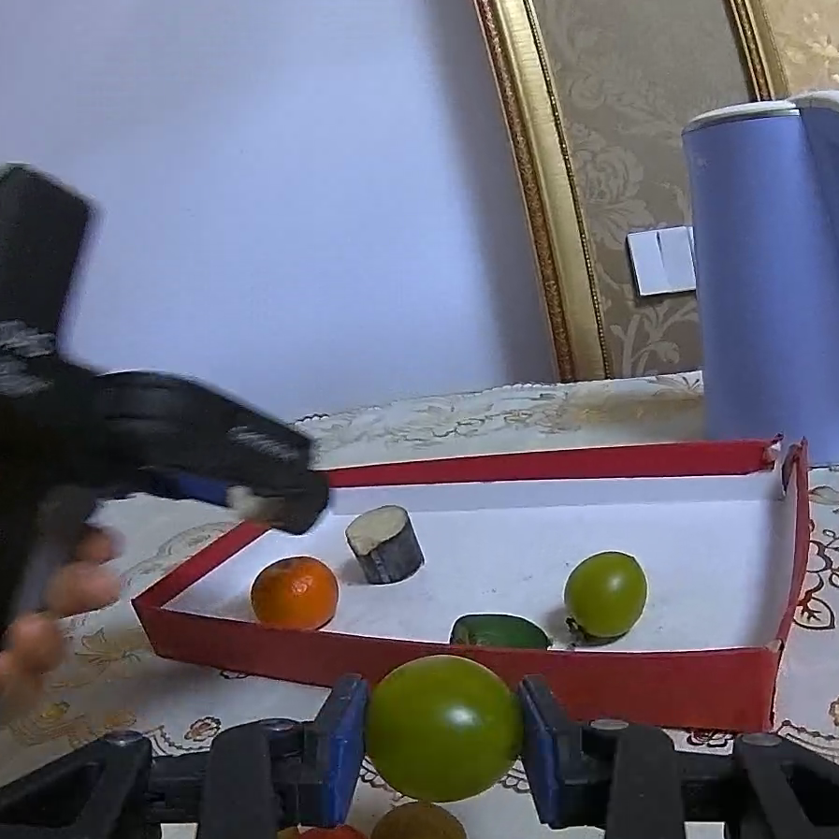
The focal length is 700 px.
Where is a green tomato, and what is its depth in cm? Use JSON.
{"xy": [441, 717], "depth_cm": 12.4}
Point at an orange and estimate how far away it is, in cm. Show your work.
Location: (296, 591)
Endpoints: (251, 593), (338, 593)
Span in the image = 338 - 251 = 87 px
Real span ≈ 4.4 cm
Depth = focal length · real span / span in the image = 700 · 4.4 / 87 = 35.4 cm
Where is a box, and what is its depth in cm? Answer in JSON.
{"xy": [716, 523], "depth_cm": 35.0}
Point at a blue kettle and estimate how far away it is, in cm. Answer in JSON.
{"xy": [810, 333], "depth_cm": 37.0}
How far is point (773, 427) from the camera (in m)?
0.406
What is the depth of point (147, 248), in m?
1.054
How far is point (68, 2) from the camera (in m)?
0.870
